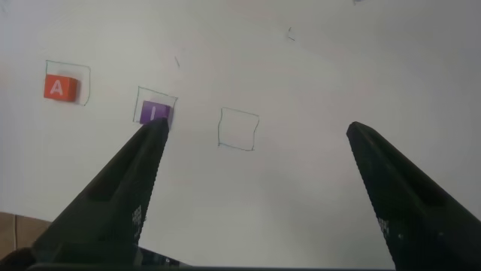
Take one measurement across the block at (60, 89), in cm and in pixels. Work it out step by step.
Physical size ≈ 2.9 cm
Edge pixels: (59, 99), (62, 76)
Size in pixels = √((62 - 59)² + (99 - 76)²) = 23 px
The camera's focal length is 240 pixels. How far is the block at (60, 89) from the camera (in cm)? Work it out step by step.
Distance from the camera = focal length × physical size / size in pixels = 240 × 2.9 / 23 = 30.3 cm
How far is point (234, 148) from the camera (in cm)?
32.0
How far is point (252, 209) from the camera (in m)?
0.323
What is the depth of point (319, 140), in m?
0.320
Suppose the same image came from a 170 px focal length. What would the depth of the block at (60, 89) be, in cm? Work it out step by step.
Distance from the camera = focal length × physical size / size in pixels = 170 × 2.9 / 23 = 21.4 cm
